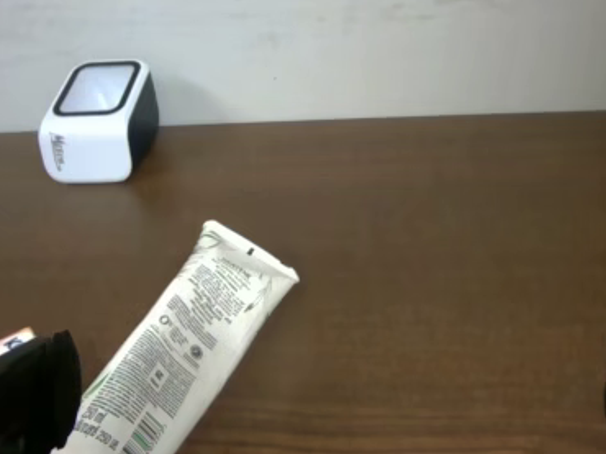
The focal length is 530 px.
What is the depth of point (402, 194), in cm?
47.7
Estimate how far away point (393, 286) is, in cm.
37.1
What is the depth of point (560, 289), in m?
0.36
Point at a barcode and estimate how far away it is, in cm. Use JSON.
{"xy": [140, 446], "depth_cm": 23.7}
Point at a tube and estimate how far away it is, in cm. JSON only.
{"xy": [149, 394], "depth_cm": 25.4}
